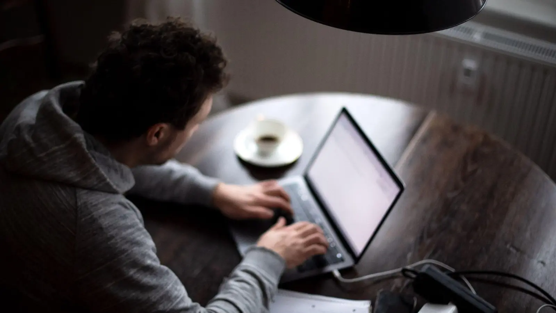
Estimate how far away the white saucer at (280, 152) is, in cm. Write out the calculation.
Opposite edges: (233, 149), (303, 147)
Actual span ≈ 17.1 cm
Span in pixels = √((303 - 233)² + (149 - 147)²) = 70 px
Focal length ≈ 620 px
Distance from the camera = focal length × actual span / span in pixels = 620 × 17.1 / 70 = 151.5 cm
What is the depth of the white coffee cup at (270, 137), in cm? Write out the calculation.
Opposite edges: (267, 118), (267, 156)
Actual span ≈ 9.3 cm
Span in pixels = 156 - 118 = 38 px
Distance from the camera = focal length × actual span / span in pixels = 620 × 9.3 / 38 = 151.7 cm
